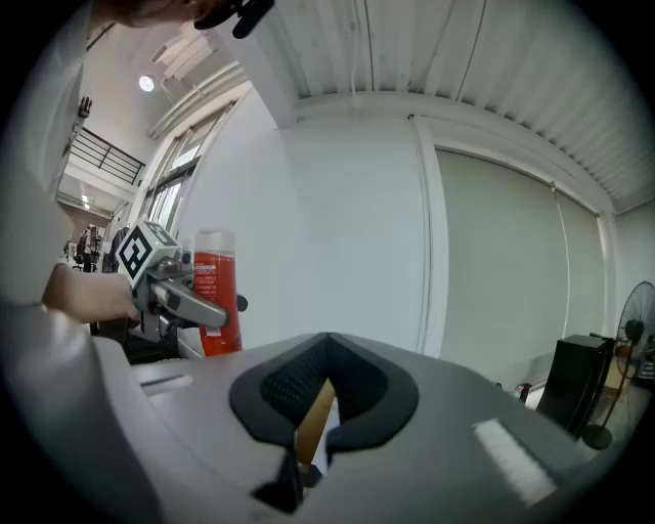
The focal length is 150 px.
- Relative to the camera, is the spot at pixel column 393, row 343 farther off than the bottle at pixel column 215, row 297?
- yes
